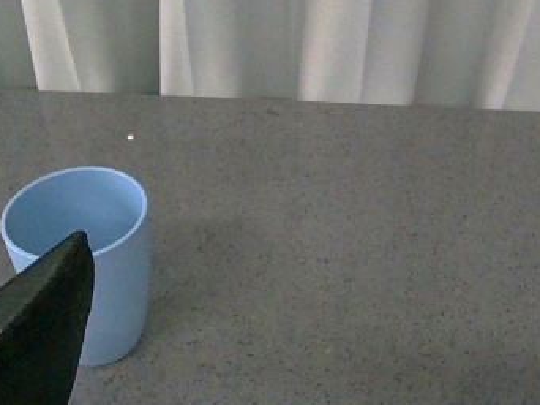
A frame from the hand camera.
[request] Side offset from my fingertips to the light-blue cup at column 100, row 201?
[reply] Left 0.128 m
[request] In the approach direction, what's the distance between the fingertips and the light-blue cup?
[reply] Approximately 0.239 m
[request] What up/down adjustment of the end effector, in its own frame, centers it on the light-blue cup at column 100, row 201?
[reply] Down 0.170 m
